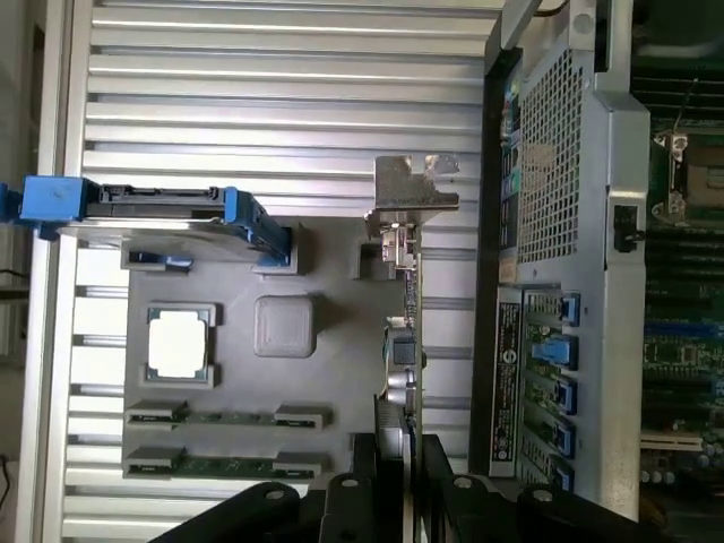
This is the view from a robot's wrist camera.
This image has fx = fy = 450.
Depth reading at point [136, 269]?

321 millimetres

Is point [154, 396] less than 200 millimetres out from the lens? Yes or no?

No

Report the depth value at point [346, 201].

361 millimetres

